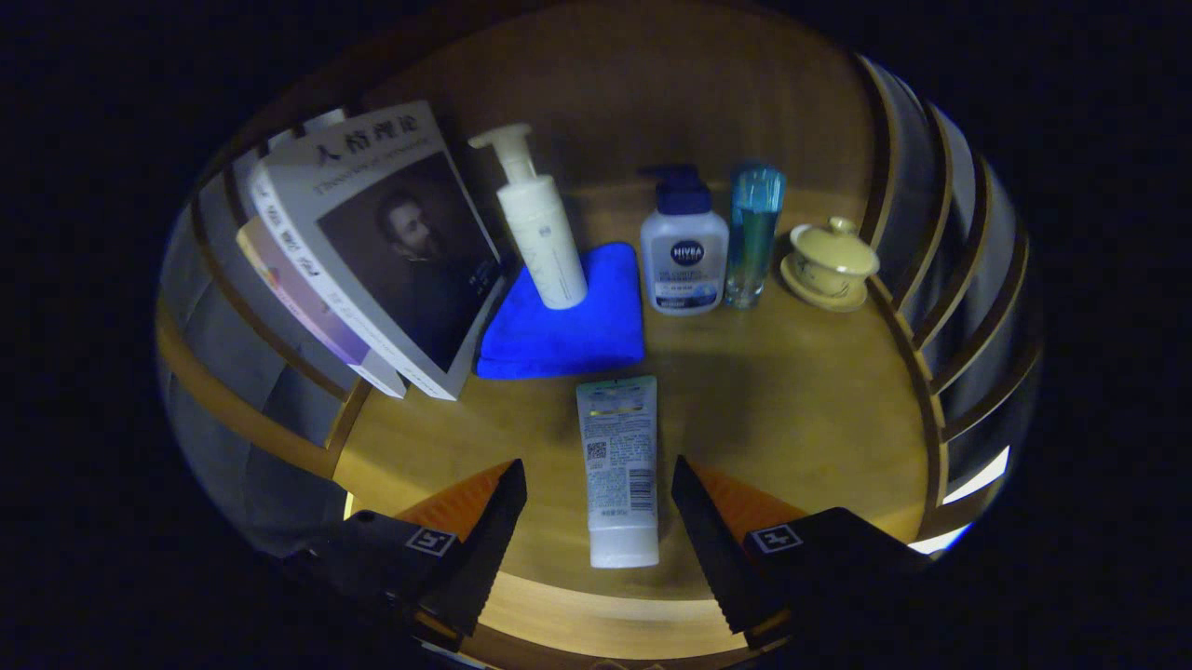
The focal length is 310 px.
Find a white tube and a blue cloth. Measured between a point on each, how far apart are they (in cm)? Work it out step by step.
White tube: at (618, 403), depth ≈ 18.9 cm
Blue cloth: at (544, 342), depth ≈ 22.8 cm
Gap across the image ≈ 7.0 cm
Depth gap = 22.8 - 18.9 = 3.9 cm
Total distance = sqrt(gap across the image^2 + depth gap^2) = sqrt(7.0^2 + 3.9^2) = 8.0 cm
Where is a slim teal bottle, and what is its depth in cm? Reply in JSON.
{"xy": [759, 182], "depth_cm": 13.6}
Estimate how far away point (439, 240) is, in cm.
20.3
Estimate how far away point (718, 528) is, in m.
0.080
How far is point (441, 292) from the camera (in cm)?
21.4
